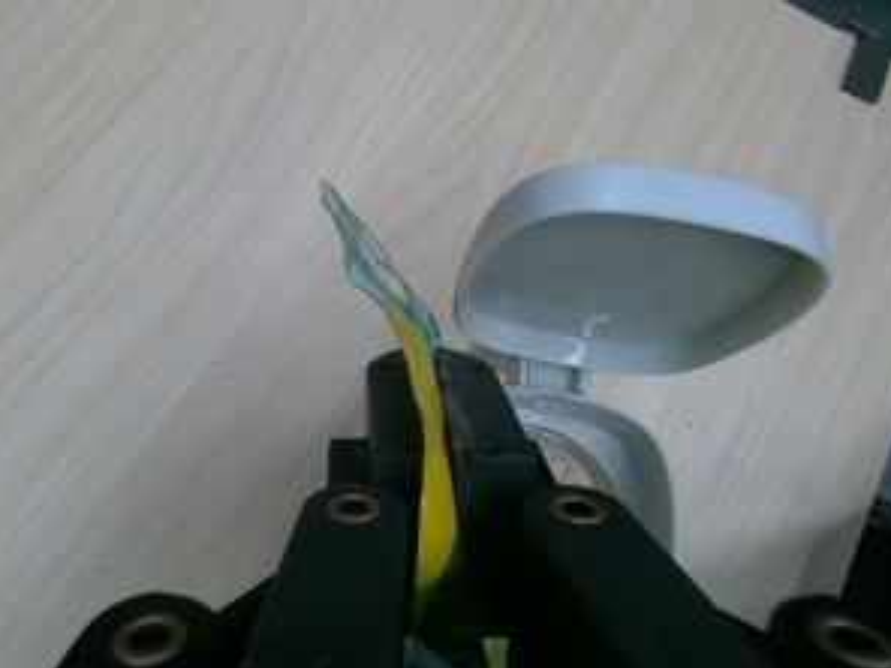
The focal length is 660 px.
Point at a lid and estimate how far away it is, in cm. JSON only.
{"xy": [639, 266], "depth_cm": 15.1}
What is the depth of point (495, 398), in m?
0.099
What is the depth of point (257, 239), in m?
0.307
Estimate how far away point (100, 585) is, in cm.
25.8
